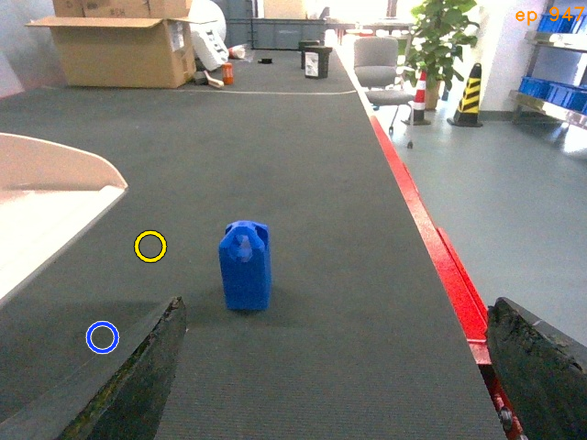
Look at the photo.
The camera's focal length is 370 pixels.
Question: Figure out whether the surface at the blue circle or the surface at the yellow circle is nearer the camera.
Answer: surface at the blue circle

